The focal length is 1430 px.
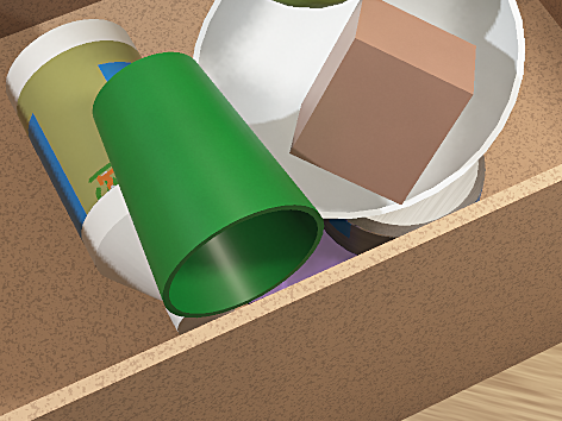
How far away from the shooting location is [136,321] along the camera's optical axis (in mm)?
689

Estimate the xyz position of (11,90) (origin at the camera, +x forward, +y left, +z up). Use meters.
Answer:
(0.707, 0.133, 0.059)

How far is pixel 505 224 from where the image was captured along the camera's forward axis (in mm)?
543

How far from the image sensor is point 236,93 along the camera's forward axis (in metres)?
0.700

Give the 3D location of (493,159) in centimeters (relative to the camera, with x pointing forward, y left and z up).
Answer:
(74.2, -11.1, 2.6)

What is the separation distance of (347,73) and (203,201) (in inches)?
3.37

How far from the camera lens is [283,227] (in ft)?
2.049

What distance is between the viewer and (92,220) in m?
0.657

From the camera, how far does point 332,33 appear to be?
2.344 ft

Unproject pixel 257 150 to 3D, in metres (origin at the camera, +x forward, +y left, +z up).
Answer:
(0.595, 0.010, 0.025)

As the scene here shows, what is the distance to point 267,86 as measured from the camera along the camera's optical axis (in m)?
0.708

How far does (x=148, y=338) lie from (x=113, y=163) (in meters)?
0.108

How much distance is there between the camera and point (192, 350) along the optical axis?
1.636ft

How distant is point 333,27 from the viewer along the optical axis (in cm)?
71.5
